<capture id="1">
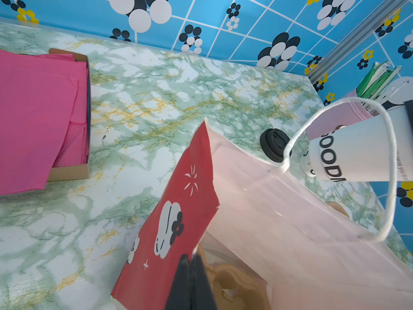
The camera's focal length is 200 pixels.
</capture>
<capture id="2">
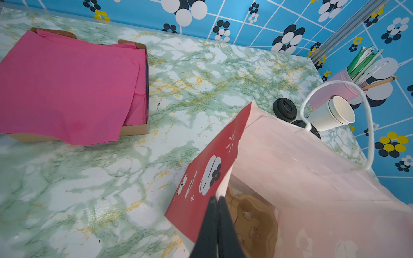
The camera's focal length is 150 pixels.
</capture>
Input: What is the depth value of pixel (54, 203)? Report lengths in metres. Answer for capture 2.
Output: Approximately 0.274 m.
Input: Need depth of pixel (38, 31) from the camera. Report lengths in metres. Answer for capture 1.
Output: Approximately 0.381 m.
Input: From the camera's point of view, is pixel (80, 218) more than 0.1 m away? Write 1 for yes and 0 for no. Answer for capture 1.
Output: 1
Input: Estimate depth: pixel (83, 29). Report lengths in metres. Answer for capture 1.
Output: Approximately 0.452 m.
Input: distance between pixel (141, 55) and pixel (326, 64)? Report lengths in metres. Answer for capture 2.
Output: Approximately 0.880 m.
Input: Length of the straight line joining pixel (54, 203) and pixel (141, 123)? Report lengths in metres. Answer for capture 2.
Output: Approximately 0.180 m.
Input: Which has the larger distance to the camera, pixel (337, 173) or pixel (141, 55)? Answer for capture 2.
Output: Pixel (141, 55).
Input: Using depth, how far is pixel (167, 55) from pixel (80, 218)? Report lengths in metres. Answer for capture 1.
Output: Approximately 0.425 m.
